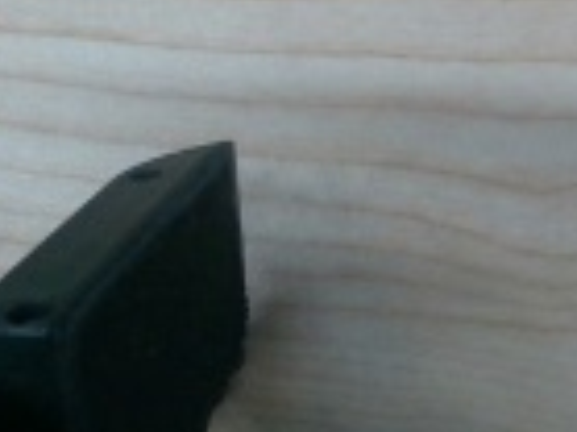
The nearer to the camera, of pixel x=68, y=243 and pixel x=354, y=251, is pixel x=68, y=243.
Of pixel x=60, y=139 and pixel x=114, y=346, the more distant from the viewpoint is pixel x=60, y=139.
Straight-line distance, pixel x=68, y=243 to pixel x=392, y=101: two inches.
